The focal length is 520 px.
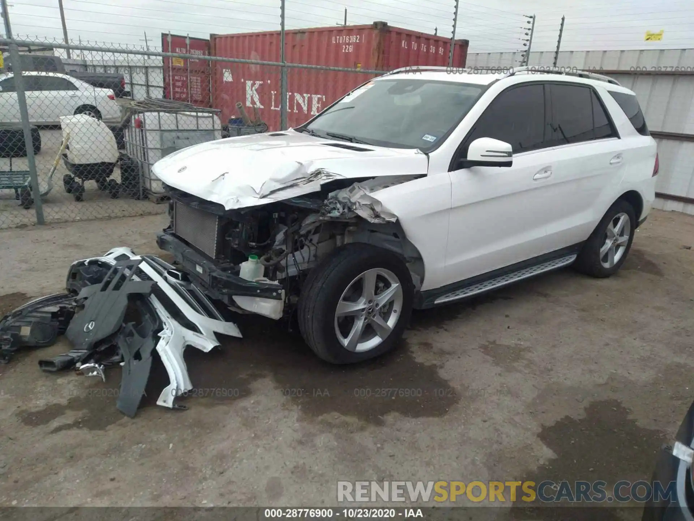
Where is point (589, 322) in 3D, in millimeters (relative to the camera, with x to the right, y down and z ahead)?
(2055, 528, 4383)

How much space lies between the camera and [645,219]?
215 inches

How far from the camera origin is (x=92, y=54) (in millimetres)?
7941

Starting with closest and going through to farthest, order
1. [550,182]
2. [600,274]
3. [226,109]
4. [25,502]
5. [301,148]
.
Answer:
[25,502] < [301,148] < [550,182] < [600,274] < [226,109]

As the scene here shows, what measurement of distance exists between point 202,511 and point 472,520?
1209mm

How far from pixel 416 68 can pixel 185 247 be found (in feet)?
8.90

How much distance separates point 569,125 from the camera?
14.5 feet

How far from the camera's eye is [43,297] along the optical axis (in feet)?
12.6

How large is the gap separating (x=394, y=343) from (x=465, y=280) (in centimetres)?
80

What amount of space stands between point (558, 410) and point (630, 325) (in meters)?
1.70

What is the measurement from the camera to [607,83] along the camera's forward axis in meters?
4.98

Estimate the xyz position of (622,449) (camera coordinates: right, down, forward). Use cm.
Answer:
(152, 104, 285)

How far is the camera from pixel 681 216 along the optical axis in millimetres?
8562

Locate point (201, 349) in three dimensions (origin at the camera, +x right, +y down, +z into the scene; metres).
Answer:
(-0.91, 0.56, 3.24)

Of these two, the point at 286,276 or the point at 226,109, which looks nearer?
the point at 286,276

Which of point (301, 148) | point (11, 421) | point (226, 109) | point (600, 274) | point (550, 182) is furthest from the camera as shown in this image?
point (226, 109)

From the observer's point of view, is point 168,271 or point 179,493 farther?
point 168,271

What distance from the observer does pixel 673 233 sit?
294 inches

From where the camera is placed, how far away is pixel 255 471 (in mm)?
2529

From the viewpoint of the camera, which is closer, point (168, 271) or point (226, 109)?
point (168, 271)

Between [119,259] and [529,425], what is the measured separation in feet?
10.1

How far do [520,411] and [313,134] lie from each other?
2.67 metres

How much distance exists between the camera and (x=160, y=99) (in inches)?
332
